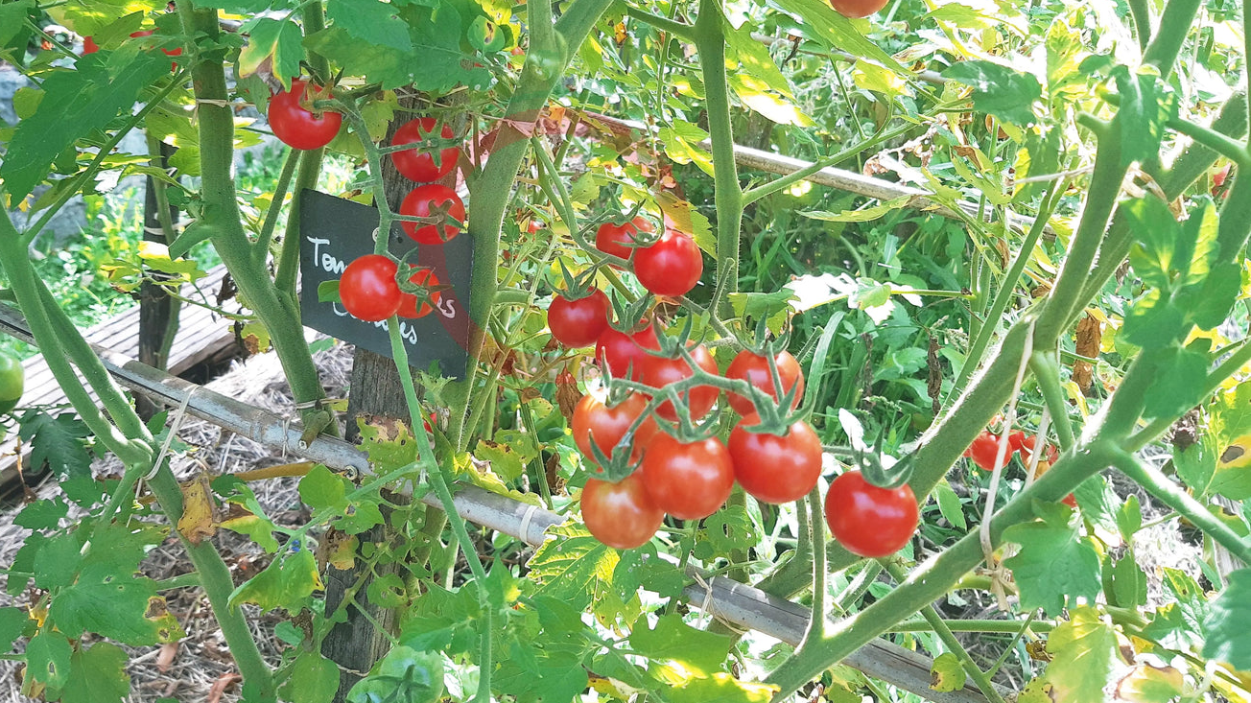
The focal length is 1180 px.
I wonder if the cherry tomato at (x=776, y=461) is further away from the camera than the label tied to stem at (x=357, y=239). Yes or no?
no
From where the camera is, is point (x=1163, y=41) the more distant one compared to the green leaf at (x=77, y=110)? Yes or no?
no
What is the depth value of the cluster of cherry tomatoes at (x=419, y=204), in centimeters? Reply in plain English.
The camera is separated from the cluster of cherry tomatoes at (x=419, y=204) by 46.9cm.
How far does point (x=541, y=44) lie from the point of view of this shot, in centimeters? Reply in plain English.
The range from the camera to point (x=541, y=44) is 39.8cm.
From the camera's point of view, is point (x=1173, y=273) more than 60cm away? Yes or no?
no
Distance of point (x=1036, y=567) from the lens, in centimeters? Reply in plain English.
Relative to the camera, point (x=1036, y=567) sits at a depth of 32.8cm.
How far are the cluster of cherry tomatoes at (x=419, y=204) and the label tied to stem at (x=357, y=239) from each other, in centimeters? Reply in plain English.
The cluster of cherry tomatoes at (x=419, y=204) and the label tied to stem at (x=357, y=239) sit about 5.7cm from each other.
